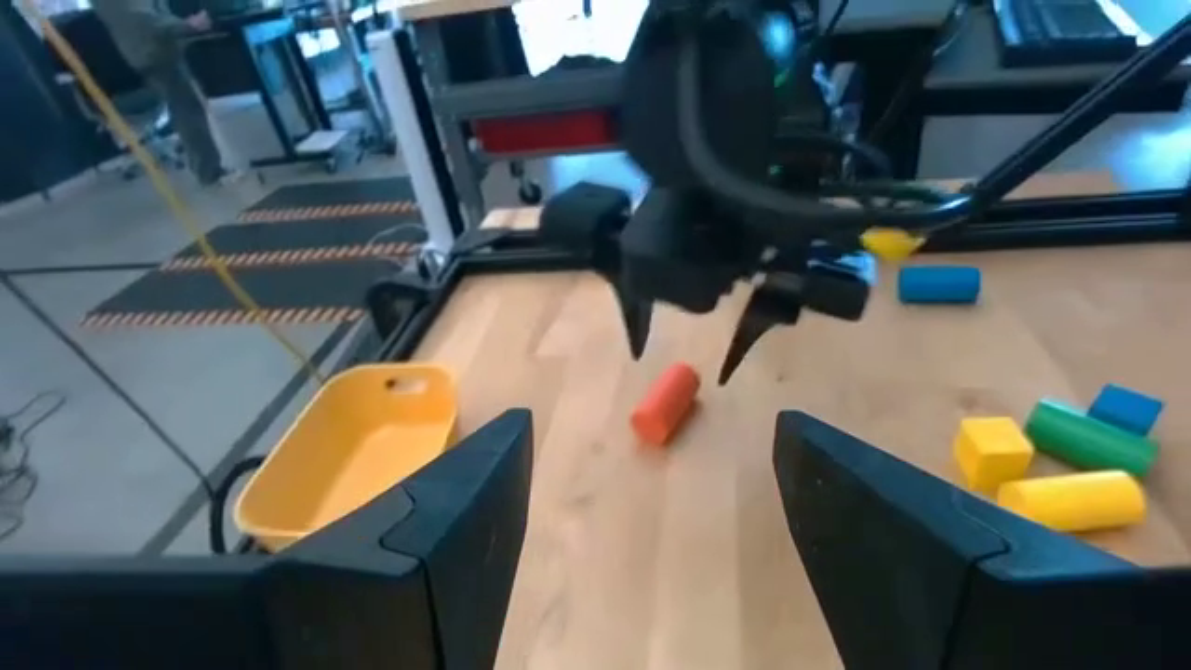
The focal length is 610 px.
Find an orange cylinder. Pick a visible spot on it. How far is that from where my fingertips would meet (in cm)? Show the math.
Where the fingertips would meet: pixel (656, 446), depth ≈ 11.0 cm
Orange cylinder: pixel (663, 410), depth ≈ 42.7 cm
Forward = object depth − fingertip depth = 42.7 − 11.0 = 31.7 cm
Right of the fingertips ≈ 3.5 cm
Down from the fingertips ≈ 3.0 cm
Straight-line distance = √(forward² + right² + down²) = √(31.7² + 3.5² + 3.0²) = 32.0 cm
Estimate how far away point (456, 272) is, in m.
0.673
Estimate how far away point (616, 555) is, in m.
0.364
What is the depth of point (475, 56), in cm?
249.8
